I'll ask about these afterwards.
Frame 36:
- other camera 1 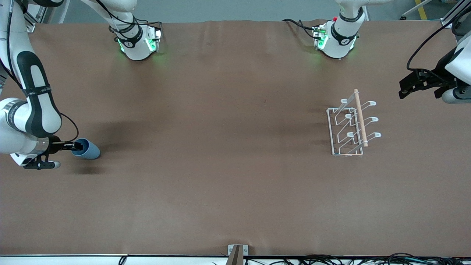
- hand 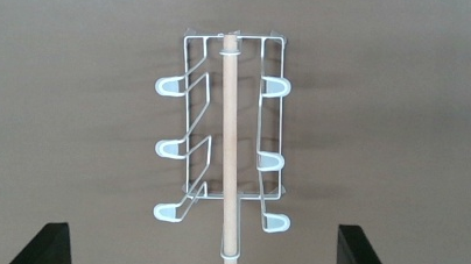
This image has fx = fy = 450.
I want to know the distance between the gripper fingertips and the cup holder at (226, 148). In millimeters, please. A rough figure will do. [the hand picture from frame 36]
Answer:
288
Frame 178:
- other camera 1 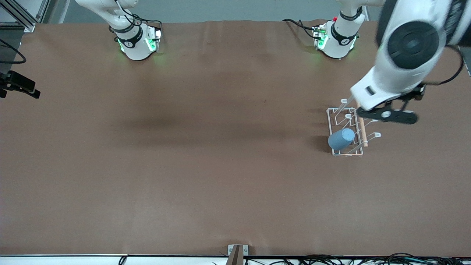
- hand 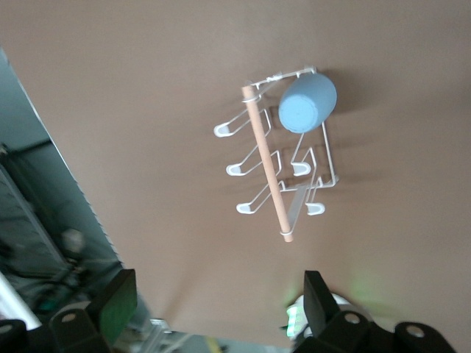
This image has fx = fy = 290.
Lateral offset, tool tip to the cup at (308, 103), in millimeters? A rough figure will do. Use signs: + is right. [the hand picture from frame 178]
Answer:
+100
